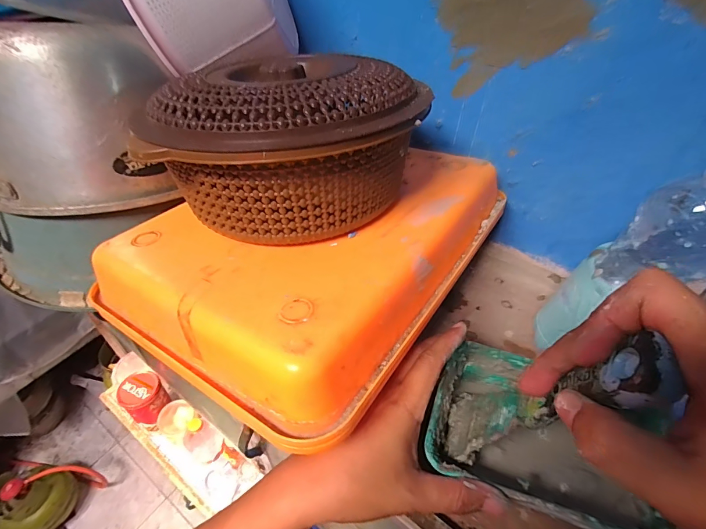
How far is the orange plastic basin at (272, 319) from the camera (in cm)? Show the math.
Edge pixels: (471, 156), (266, 440)
True size ≈ 31.4 cm
Size in the image = √((471 - 266)² + (440 - 156)²) = 350 px
Focal length ≈ 370 px
Depth = focal length · true size / size in the image = 370 · 31.4 / 350 = 33.2 cm
